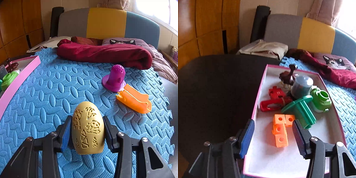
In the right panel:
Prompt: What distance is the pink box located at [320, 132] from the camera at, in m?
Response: It's 0.156 m away.

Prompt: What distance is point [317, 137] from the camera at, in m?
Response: It's 0.148 m away.

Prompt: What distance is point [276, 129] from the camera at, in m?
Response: It's 0.146 m away.

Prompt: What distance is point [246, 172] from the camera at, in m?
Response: It's 0.087 m away.

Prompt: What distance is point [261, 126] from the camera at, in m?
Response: It's 0.166 m away.

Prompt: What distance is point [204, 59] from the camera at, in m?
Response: It's 0.487 m away.

